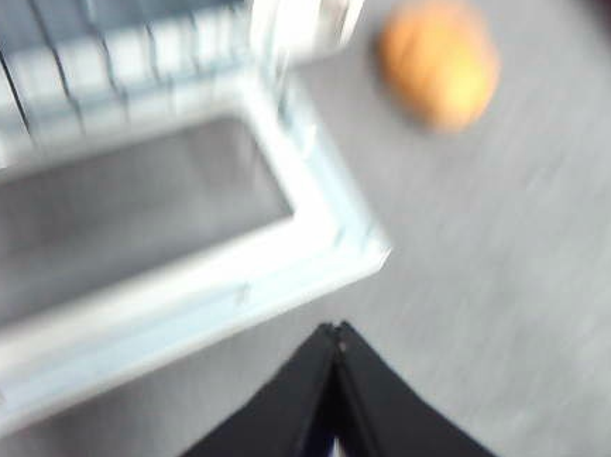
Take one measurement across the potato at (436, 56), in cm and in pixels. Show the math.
Real size ≈ 9.2 cm
Opposite edges: (409, 2), (470, 123)
Apparent size = sqrt((470 - 409)^2 + (123 - 2)^2) = 136 px
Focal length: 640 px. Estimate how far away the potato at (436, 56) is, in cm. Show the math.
Distance from the camera = focal length * real size / apparent size = 640 * 9.2 / 136 = 43.3 cm
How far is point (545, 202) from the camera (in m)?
0.456
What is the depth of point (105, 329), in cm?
31.2
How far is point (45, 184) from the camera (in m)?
0.380
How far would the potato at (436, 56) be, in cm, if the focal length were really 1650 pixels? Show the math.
Distance from the camera = focal length * real size / apparent size = 1650 * 9.2 / 136 = 111.6 cm
